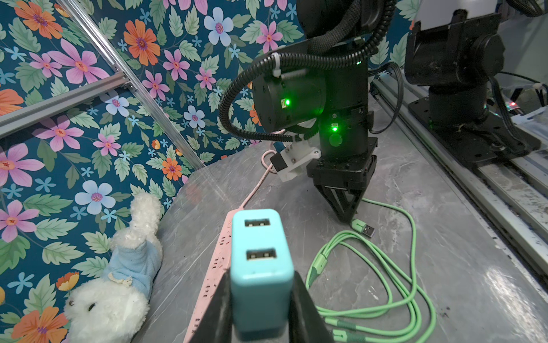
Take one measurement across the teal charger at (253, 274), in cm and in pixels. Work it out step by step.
Physical size ≈ 2.6 cm
Edge pixels: (230, 276), (294, 272)
Size in the image = √((294 - 230)² + (276 - 272)²) = 64 px
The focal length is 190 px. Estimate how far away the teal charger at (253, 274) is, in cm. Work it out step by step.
Distance from the camera = focal length × physical size / size in the image = 190 × 2.6 / 64 = 7.7 cm
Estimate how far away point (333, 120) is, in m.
0.210
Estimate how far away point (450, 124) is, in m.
0.300
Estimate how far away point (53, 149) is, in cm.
46.4
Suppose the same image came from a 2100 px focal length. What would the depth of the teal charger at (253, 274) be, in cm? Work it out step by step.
Distance from the camera = focal length × physical size / size in the image = 2100 × 2.6 / 64 = 85.3 cm
